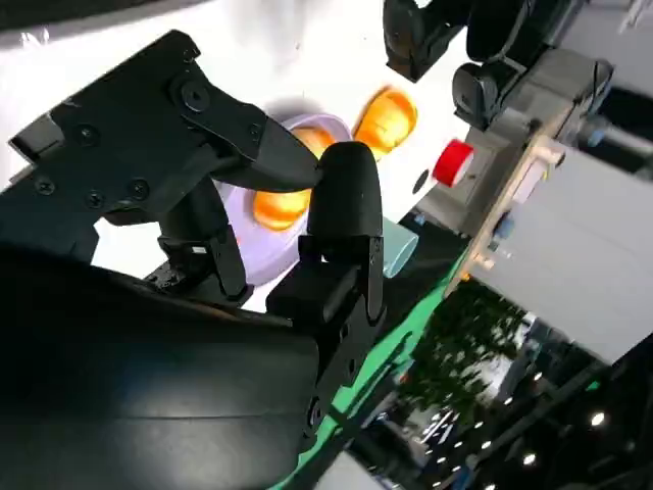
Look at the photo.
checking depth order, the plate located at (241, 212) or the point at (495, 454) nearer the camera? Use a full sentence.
Of the plate located at (241, 212) and the point at (495, 454), the lower depth value goes to the plate located at (241, 212).
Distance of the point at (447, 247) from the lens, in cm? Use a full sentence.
The z-distance from the camera to the point at (447, 247) is 121.4 cm.
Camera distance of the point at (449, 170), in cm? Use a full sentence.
The depth of the point at (449, 170) is 85.0 cm.
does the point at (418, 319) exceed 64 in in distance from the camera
Nope
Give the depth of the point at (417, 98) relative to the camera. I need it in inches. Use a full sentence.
The camera is separated from the point at (417, 98) by 22.3 in.
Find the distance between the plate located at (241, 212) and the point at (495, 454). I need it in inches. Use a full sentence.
The distance of the plate located at (241, 212) from the point at (495, 454) is about 218.9 in.
